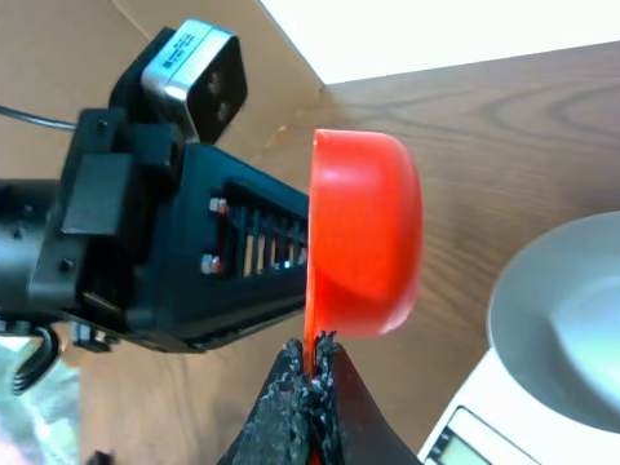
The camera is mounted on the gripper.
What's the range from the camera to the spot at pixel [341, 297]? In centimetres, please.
It's 10 cm away.
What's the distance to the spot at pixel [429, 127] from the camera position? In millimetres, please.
That's 563 mm.
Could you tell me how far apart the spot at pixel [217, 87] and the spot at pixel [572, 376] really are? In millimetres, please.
Looks like 236 mm.
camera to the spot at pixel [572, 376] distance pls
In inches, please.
That's 9 in.
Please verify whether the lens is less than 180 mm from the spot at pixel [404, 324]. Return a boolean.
false
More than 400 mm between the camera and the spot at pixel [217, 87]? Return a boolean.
false
